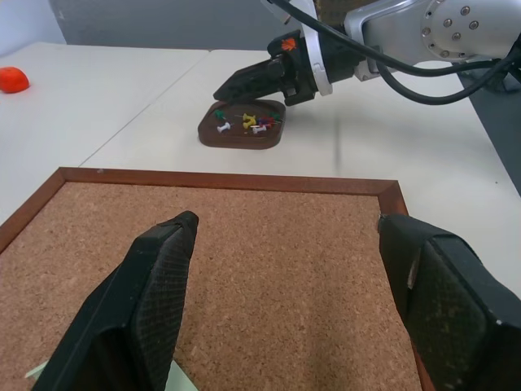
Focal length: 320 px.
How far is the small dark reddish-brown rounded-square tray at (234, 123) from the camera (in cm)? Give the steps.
Real size ~ 8.9 cm
Endpoints: (200, 122), (283, 126)
Apparent size = sqrt((283 - 200)**2 + (126 - 122)**2) = 83 px
Distance = focal length * real size / apparent size = 320 * 8.9 / 83 = 34.3 cm
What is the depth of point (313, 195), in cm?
24.7
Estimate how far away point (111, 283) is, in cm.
6.4
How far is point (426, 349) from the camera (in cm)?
7.2
